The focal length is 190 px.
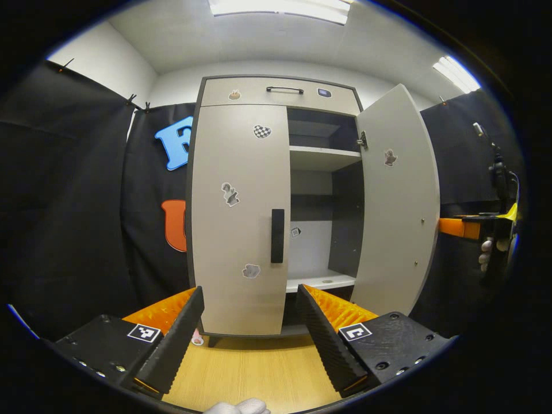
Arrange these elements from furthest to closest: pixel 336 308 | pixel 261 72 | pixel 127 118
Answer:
pixel 261 72 → pixel 127 118 → pixel 336 308

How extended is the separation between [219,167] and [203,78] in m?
0.38

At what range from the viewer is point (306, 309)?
0.12 m

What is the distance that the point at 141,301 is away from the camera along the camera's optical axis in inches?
31.20

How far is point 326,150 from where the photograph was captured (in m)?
0.50

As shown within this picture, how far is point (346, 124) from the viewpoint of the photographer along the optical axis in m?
0.56

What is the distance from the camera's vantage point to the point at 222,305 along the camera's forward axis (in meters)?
0.46

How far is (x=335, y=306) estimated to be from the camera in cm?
11.0

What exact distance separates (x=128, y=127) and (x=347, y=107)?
1100 mm

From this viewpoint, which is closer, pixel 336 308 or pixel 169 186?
pixel 336 308

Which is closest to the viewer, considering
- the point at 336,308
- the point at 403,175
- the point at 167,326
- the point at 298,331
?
the point at 167,326

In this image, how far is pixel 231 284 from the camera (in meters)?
0.46

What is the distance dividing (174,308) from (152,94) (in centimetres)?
176.0

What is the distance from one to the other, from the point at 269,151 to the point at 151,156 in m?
0.77

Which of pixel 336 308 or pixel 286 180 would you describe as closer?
pixel 336 308

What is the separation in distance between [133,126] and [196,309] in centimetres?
119.5

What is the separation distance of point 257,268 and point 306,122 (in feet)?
1.87

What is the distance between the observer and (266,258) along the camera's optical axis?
0.47 m

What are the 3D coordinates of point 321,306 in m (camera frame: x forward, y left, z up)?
(0.113, -0.035, -0.081)

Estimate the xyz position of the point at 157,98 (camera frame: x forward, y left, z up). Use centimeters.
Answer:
(100.9, 92.4, 102.9)

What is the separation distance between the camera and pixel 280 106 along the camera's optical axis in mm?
472

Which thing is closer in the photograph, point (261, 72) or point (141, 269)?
point (141, 269)

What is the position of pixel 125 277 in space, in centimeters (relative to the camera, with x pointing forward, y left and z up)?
(70.0, 82.6, -45.4)
